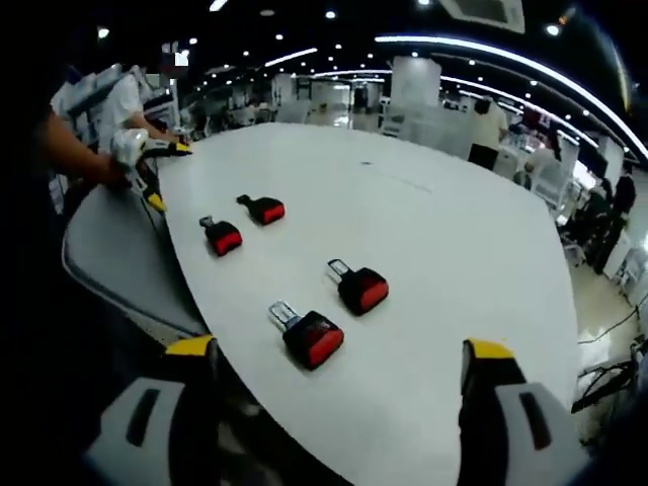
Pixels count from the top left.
The depth of the point at [334, 306] is 26.2 centimeters.
The estimated depth of the point at [474, 230] from the camera is 42.7 centimeters.
Of the point at [310, 319] and the point at [238, 179], the one sitting further away is the point at [238, 179].
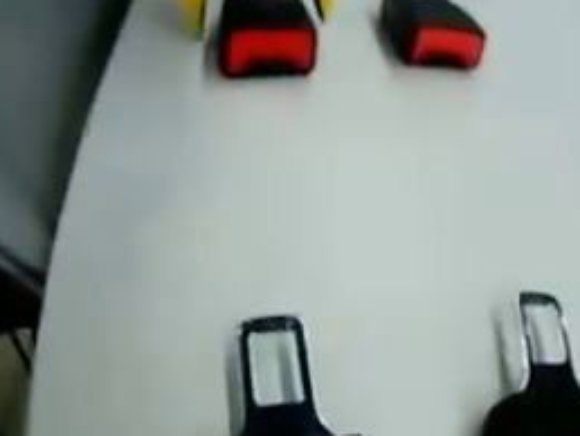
The depth of the point at [459, 207] is 20.3 centimeters.
The estimated depth of the point at [549, 120] from the camera is 25.7 centimeters.
Of the point at [540, 113] and the point at [100, 432], the one sitting further away is the point at [540, 113].
